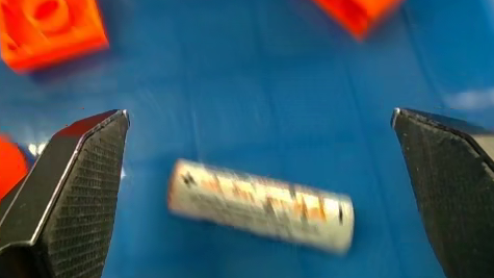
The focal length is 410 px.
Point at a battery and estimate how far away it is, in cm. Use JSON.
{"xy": [260, 207], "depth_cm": 11.4}
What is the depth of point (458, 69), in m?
0.136
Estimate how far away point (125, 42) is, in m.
0.140
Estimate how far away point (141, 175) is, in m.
0.124
